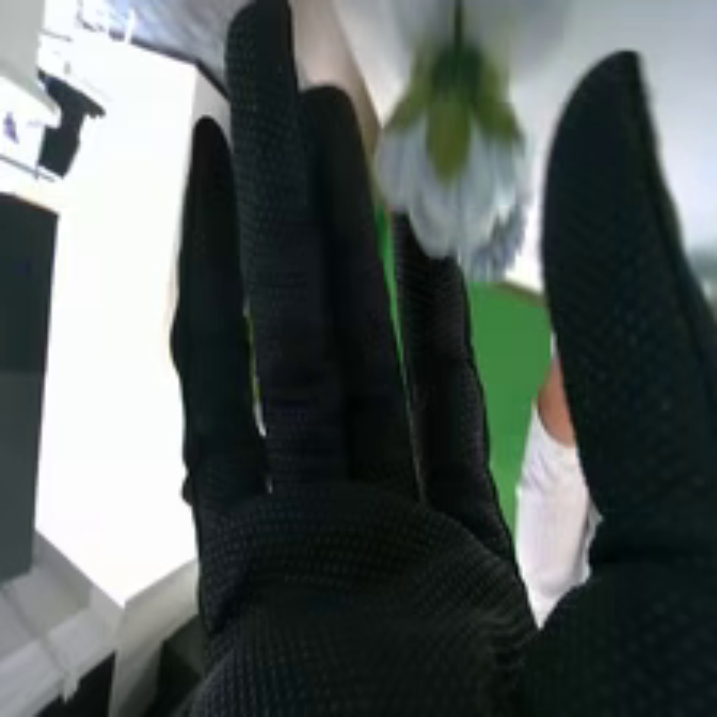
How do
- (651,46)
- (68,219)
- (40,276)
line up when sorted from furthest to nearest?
1. (68,219)
2. (40,276)
3. (651,46)

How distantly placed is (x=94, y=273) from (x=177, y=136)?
0.793 m

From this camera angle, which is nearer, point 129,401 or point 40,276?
point 40,276

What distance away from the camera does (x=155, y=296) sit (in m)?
2.519

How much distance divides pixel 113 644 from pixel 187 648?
62.6 cm

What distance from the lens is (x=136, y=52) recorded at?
2.258m

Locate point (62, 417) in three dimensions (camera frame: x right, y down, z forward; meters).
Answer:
(-2.147, 0.249, 2.571)

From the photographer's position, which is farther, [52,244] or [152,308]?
[152,308]

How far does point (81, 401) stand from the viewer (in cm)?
256.8

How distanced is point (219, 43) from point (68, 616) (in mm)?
2301

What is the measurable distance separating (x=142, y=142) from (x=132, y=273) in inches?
19.88

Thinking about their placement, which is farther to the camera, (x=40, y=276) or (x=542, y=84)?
(x=40, y=276)

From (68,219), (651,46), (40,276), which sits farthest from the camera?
(68,219)

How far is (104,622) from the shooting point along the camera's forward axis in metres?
2.462

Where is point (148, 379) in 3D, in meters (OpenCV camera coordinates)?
(-1.554, 0.095, 2.626)

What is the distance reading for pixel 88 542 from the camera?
103.71 inches

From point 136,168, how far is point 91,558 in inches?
63.43

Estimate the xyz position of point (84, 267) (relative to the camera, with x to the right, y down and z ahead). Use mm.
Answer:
(-1877, -339, 2430)

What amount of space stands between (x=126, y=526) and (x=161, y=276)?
1174 millimetres

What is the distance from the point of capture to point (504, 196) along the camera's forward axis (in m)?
0.099

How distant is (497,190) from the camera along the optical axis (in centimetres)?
9.7

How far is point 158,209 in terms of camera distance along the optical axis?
7.955ft

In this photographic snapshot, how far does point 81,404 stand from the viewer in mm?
2573
